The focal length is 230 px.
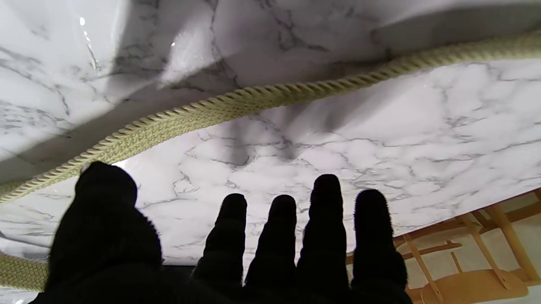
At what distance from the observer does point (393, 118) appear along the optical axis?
0.16 meters

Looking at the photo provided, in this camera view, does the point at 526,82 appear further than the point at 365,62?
Yes

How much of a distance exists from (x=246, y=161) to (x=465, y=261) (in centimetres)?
58.0

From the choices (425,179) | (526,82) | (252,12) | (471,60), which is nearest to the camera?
(252,12)

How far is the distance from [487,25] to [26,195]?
32.2 cm

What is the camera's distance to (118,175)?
82 millimetres

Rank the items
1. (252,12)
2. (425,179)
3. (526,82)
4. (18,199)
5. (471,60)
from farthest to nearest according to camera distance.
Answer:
1. (425,179)
2. (18,199)
3. (526,82)
4. (471,60)
5. (252,12)

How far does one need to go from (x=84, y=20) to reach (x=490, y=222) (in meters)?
0.71

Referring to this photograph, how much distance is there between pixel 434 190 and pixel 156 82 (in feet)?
1.05

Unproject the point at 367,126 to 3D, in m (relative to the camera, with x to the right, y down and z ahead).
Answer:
(0.073, -0.025, 0.167)

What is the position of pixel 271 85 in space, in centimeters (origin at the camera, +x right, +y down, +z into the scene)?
(0.3, -4.1, 12.5)

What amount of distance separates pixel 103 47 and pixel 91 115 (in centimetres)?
4.5

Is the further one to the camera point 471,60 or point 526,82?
point 526,82

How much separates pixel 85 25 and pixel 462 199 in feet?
1.41

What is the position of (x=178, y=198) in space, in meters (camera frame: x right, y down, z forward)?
(-0.082, 0.035, 0.218)

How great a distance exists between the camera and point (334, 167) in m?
0.21

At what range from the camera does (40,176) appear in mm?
159

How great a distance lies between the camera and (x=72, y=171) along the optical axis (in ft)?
0.50

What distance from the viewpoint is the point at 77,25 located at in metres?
0.09

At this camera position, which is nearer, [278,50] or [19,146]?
[278,50]

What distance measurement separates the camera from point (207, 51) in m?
0.11

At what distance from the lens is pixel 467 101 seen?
0.16 metres

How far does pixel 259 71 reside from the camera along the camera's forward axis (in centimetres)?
11.9
